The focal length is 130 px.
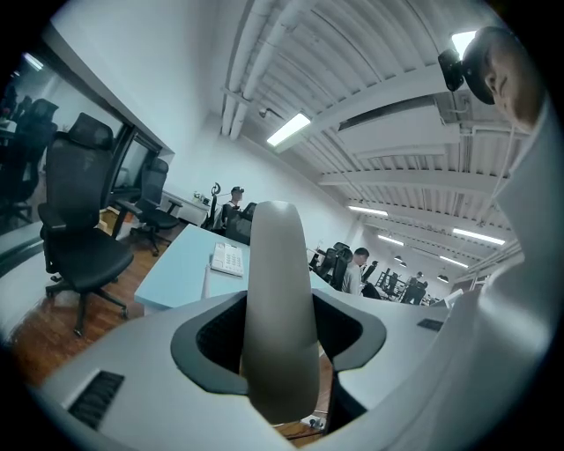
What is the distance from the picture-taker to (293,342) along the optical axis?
0.075 metres

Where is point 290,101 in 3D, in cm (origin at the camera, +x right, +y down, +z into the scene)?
(15.4, -214.0, 180.7)

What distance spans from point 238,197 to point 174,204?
3.316ft

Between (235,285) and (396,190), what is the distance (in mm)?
4074

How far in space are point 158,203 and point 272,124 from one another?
9.204ft

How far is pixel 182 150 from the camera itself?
205.4 cm

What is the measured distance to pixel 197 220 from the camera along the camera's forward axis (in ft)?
9.401

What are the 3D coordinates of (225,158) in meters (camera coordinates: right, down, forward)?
(-1.338, -1.582, 2.839)

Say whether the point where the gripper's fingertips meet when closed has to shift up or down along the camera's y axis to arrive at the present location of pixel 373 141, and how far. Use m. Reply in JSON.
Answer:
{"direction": "up", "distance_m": 1.331}

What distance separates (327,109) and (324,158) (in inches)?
62.31

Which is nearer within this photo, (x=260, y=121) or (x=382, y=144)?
(x=382, y=144)

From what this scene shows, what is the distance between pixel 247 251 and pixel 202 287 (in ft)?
1.966

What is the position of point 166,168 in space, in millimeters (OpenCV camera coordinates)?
(-1601, -789, 1424)

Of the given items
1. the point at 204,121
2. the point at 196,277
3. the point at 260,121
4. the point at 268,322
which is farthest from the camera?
the point at 260,121

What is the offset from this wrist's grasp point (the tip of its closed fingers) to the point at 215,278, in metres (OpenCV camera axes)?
(-0.279, 0.167, 0.383)

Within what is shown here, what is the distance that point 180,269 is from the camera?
16.75 inches

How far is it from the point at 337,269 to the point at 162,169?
2.763 meters

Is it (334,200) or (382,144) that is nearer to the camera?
(382,144)

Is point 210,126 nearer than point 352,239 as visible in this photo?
Yes

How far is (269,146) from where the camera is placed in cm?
320.0

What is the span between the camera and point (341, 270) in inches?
60.53

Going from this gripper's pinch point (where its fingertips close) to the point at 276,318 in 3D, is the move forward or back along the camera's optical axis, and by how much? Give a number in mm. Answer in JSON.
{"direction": "back", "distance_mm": 31}

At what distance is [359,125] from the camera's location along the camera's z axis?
1.457 meters

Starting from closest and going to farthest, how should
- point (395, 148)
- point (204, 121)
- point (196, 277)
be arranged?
point (196, 277) < point (395, 148) < point (204, 121)

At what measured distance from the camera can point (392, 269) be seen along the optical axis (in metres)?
4.577

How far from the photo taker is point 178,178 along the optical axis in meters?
2.363

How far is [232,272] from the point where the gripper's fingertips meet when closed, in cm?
55.8
